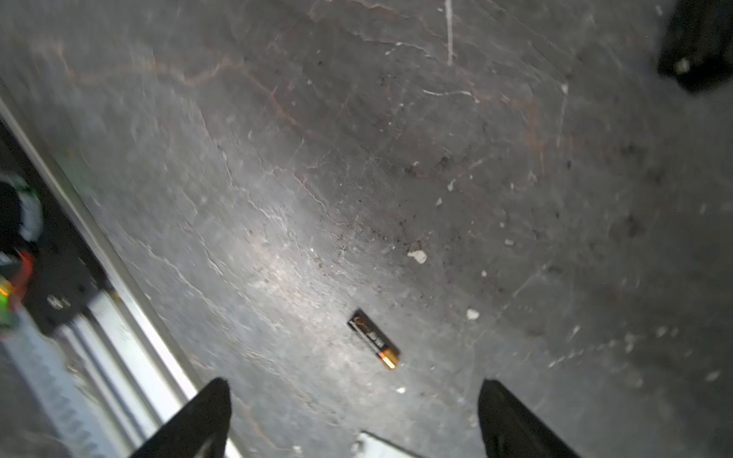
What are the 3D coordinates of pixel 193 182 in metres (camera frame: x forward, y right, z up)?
(0.231, -0.141, 0.035)

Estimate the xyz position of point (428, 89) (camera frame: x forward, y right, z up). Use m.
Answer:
(0.208, 0.043, 0.093)

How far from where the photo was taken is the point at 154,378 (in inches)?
9.30

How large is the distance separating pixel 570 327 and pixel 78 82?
1.418 feet

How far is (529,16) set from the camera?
0.655 feet

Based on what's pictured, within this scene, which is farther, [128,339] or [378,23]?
[128,339]

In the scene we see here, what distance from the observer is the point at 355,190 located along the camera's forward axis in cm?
21.5

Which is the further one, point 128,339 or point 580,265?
point 128,339

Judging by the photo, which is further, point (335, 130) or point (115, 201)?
point (115, 201)

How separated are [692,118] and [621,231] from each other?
76 mm

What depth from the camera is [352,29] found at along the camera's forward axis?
0.706 feet

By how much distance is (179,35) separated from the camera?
0.233 metres

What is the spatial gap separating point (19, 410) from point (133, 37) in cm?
32.6

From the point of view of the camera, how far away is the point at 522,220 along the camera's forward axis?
7.91 inches

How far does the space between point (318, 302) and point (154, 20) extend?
10.19 inches

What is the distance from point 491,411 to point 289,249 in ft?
0.551

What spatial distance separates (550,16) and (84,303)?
0.407 m

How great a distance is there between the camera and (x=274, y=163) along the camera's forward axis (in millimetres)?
223

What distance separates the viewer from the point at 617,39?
0.635ft

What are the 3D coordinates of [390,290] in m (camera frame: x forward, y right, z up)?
(0.212, 0.016, -0.042)

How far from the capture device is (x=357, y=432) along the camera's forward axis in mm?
215
